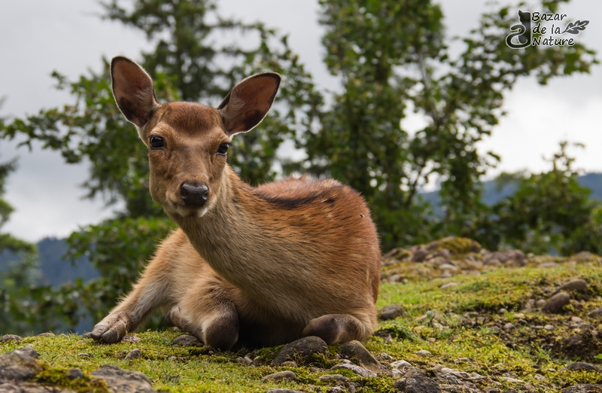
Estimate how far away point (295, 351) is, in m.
4.367
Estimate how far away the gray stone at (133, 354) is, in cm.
435.9
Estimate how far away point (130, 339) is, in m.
5.371
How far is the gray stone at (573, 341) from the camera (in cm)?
553.5
